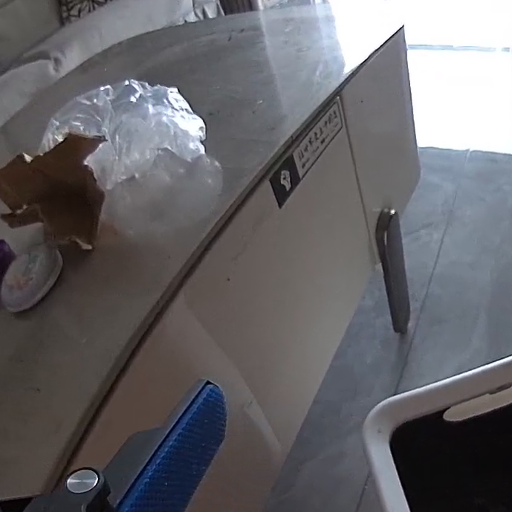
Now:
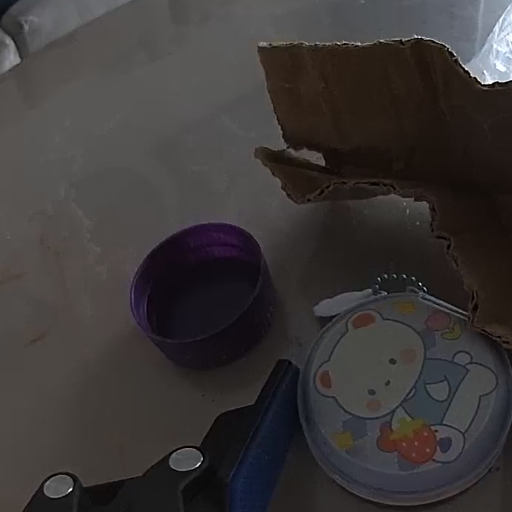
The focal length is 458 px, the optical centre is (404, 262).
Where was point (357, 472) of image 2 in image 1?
[22, 288]
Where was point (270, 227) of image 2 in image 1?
[19, 239]
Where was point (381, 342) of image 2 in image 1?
[30, 248]
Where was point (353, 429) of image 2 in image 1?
[21, 276]
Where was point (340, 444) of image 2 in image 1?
[18, 282]
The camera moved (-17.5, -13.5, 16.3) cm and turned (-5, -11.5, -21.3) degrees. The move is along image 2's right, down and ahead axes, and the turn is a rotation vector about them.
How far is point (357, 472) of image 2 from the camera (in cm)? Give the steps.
Same point in image 1: (22, 288)
Lens distortion: too large to triangulate
Depth by eye ≈ 9.8 cm
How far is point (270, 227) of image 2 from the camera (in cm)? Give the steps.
Same point in image 1: (19, 239)
Lens distortion: too large to triangulate
Depth by eye ≈ 16.1 cm
